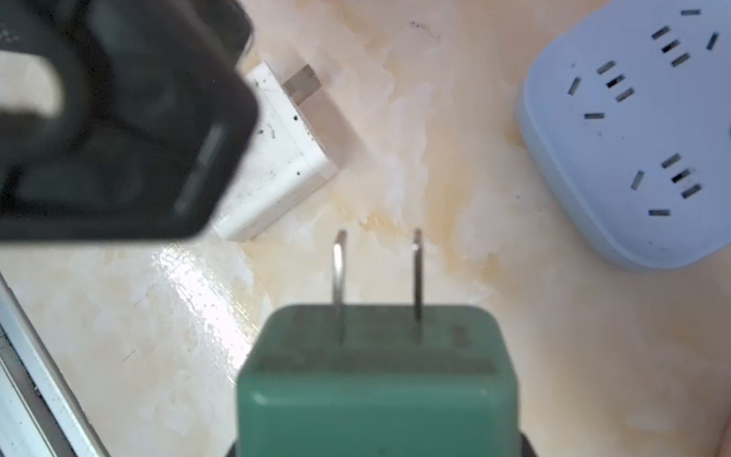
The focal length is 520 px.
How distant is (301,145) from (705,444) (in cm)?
19.9

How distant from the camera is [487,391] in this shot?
0.071 meters

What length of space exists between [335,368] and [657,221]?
6.51 inches

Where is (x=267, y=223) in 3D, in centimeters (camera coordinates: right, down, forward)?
(-4.5, -0.3, 24.3)

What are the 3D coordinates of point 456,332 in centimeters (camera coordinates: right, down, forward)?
(1.4, 1.5, 8.4)

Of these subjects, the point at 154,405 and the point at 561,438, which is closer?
the point at 561,438

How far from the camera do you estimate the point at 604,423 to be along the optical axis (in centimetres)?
22.1

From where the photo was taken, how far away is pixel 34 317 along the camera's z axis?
265 mm

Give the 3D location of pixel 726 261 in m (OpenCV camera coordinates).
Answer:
(0.152, 0.012, 0.217)

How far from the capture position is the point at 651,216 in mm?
194

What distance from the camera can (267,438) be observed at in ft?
0.244

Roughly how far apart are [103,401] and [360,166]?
160 mm

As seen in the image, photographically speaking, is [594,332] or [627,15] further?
[594,332]

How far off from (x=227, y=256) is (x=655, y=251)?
0.602 ft

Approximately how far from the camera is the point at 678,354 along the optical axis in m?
0.218

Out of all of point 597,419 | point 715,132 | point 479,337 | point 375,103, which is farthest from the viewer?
point 375,103

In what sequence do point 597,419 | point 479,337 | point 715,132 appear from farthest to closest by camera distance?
1. point 597,419
2. point 715,132
3. point 479,337

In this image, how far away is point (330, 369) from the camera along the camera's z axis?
2.97 inches

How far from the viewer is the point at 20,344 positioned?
0.868 ft

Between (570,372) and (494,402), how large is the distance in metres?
0.171

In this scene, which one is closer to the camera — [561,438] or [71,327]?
[561,438]

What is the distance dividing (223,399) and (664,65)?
23.1cm

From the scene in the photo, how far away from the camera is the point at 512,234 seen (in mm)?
231
